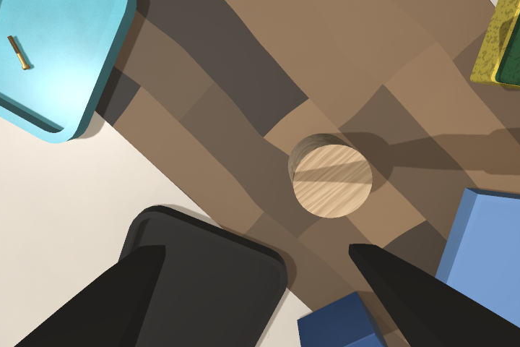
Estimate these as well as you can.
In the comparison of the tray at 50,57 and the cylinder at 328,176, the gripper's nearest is the cylinder.
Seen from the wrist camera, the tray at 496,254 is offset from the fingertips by 6.9 inches right.
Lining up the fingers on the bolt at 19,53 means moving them 5.7 inches left and 3.0 inches up.
